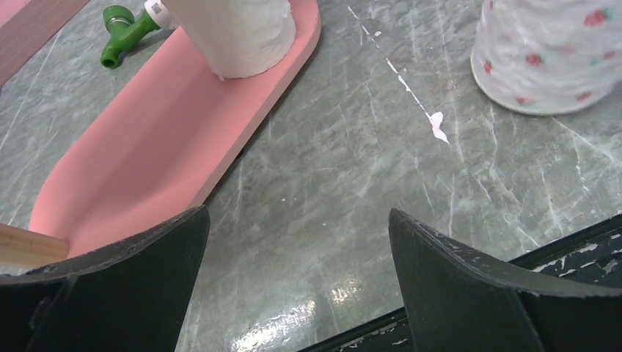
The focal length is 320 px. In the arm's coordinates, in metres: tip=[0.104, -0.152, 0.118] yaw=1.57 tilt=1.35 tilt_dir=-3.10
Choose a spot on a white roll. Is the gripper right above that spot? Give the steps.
White roll: at (240, 31)
Going straight down, the gripper lands at: (331, 264)
Gap right in the image ≈ -0.063 m
Gap up in the image ≈ 0.184 m
Image right, in the arm's axes = (cos(yaw), sin(yaw)) = (cos(1.57), sin(1.57)) = (0.001, 1.000)
Image up, in the arm's axes = (-sin(yaw), cos(yaw)) = (-1.000, 0.001)
Move = gap right × image right + gap up × image up = -0.063 × (0.001, 1.000) + 0.184 × (-1.000, 0.001) = (-0.184, -0.063) m
Goal = tip + move = (0.104, -0.152) + (-0.184, -0.063) = (-0.080, -0.215) m
Length of the move = √((-0.184)² + (-0.063)²) = 0.194 m
Lined up (within 0.02 m)? 0.194 ≥ 0.02, so no
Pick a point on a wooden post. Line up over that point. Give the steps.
Wooden post: at (31, 249)
Going straight down, the gripper lands at: (331, 264)
Gap right in the image ≈ -0.236 m
Gap up in the image ≈ 0.008 m
Image right, in the arm's axes = (cos(yaw), sin(yaw)) = (cos(1.57), sin(1.57)) = (0.001, 1.000)
Image up, in the arm's axes = (-sin(yaw), cos(yaw)) = (-1.000, 0.001)
Move = gap right × image right + gap up × image up = -0.236 × (0.001, 1.000) + 0.008 × (-1.000, 0.001) = (-0.008, -0.236) m
Goal = tip + move = (0.104, -0.152) + (-0.008, -0.236) = (0.096, -0.388) m
Length of the move = √((-0.008)² + (-0.236)²) = 0.236 m
Already lined up (within 0.02 m)? 0.236 ≥ 0.02, so no
